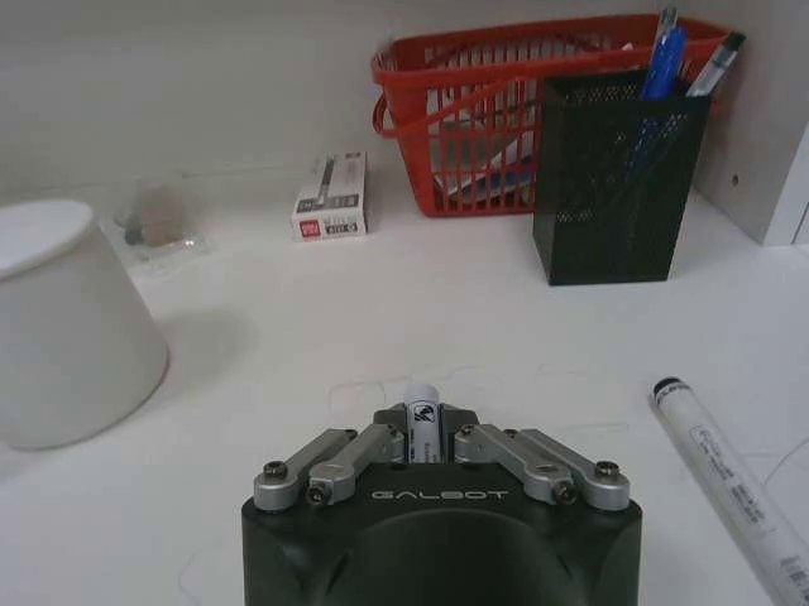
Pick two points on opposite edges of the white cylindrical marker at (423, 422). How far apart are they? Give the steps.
Actual size ≈ 1.3 cm
Edges: (407, 424), (438, 422)
Size in the image = √((438 - 407)² + (424 - 422)²) = 31 px
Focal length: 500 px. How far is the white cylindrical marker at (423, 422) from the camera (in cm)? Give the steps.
Depth = focal length · actual size / size in the image = 500 · 1.3 / 31 = 21.0 cm
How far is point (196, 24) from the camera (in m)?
0.47
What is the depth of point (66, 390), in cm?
22.8
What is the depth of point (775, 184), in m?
0.31
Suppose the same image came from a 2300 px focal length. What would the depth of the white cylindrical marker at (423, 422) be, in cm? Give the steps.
Depth = focal length · actual size / size in the image = 2300 · 1.3 / 31 = 96.5 cm
